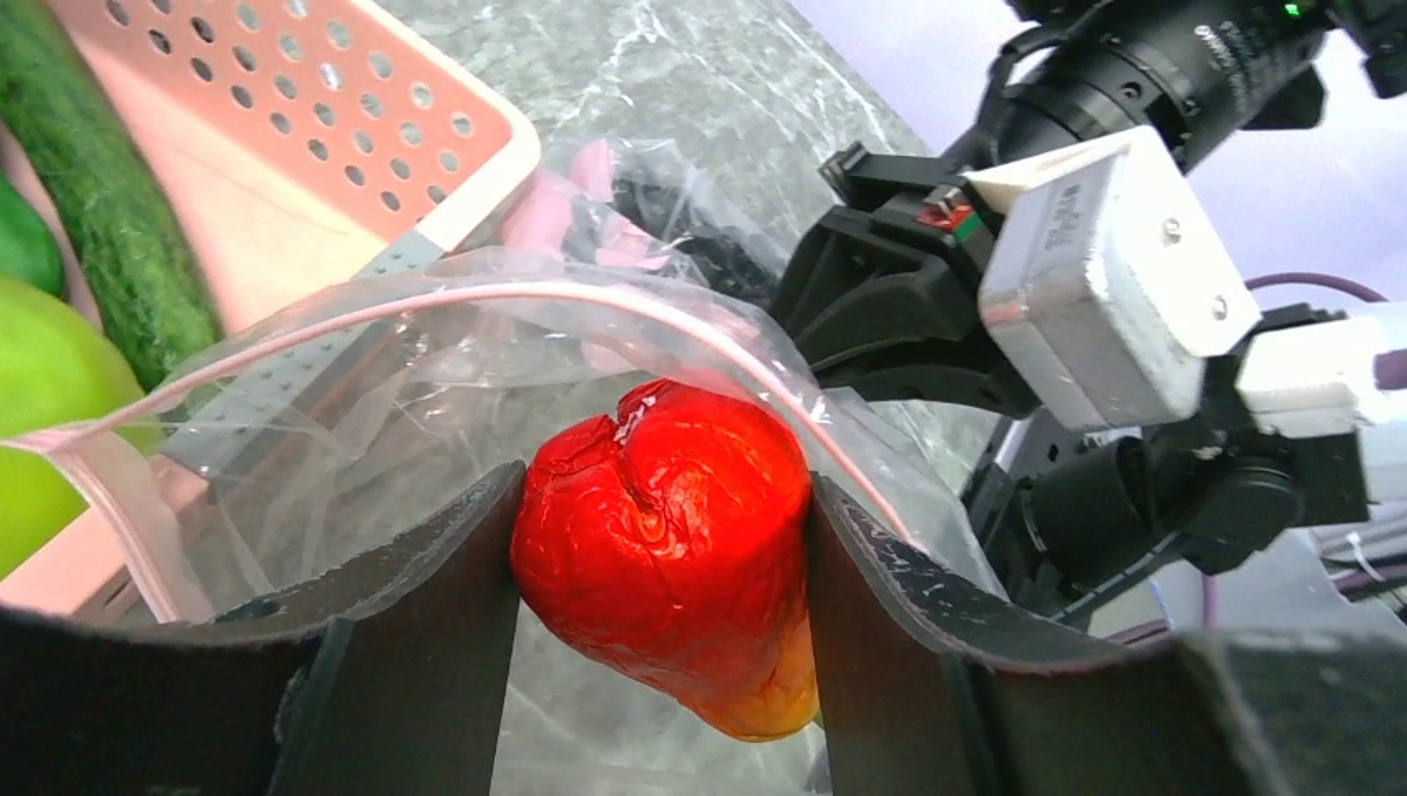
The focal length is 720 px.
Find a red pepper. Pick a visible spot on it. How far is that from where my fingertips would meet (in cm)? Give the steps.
Where the fingertips would meet: at (672, 487), depth ≈ 14.9 cm
Red pepper: at (666, 490), depth ≈ 11.8 cm
Forward = object depth - fingertip depth = 11.8 - 14.9 = -3.1 cm
Right of the fingertips ≈ 0.0 cm
Down from the fingertips ≈ -0.3 cm
Straight-line distance = √(forward² + right² + down²) = √((-3.1)² + 0.0² + (-0.3)²) = 3.1 cm
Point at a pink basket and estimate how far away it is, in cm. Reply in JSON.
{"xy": [324, 140], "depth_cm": 24.0}
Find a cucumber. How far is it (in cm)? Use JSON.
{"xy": [133, 252], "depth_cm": 19.6}
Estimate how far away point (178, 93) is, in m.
0.244
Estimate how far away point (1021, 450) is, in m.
0.411
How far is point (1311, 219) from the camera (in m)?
0.477
